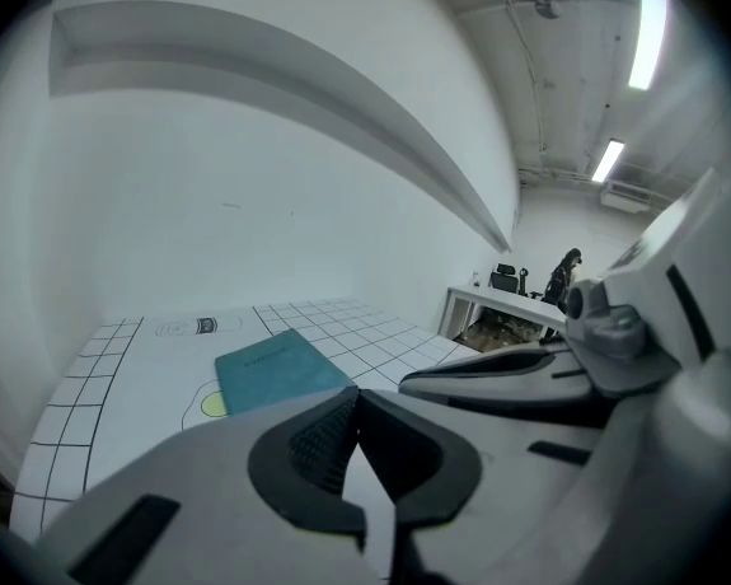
So how far is point [324, 290] from the notebook at [273, 365]? (in m) Reply in plain English.
Answer: The straight-line distance between point [324, 290] and the notebook at [273, 365] is 0.456 m.
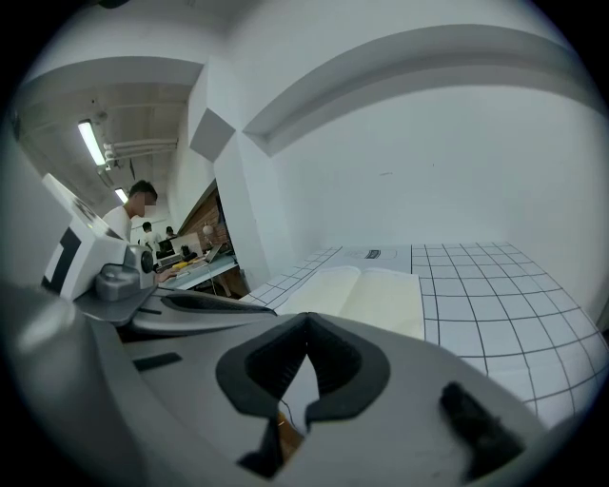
So how far is the notebook at [362, 295] from point [389, 201]? (in m) Reply in plain English.
Answer: The straight-line distance between the notebook at [362, 295] and point [389, 201] is 0.402 m.
